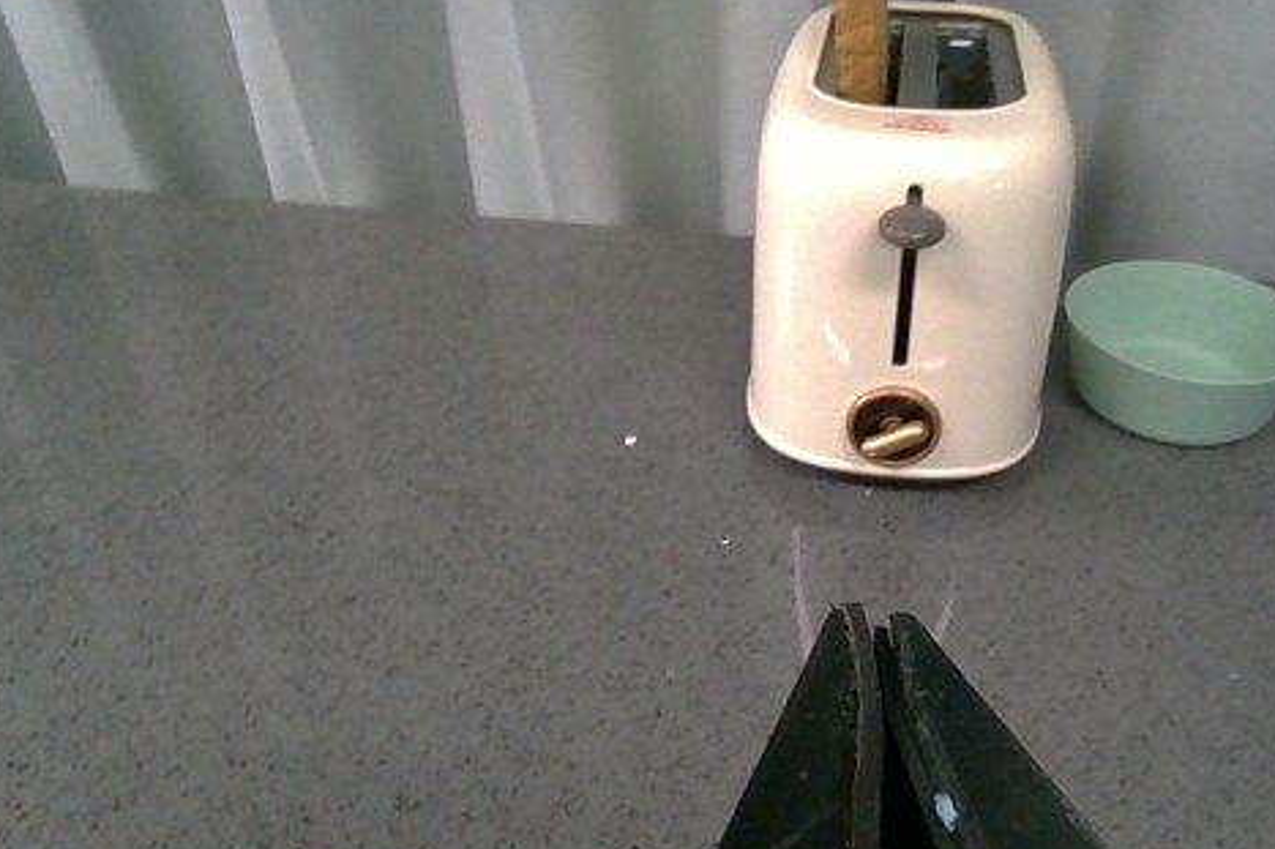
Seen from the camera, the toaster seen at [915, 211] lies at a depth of 39.1 cm.
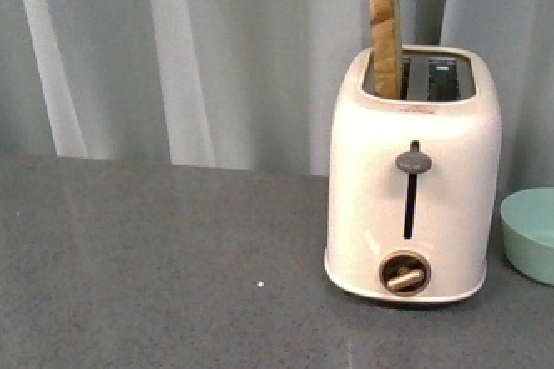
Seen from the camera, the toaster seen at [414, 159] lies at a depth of 45.0 cm.
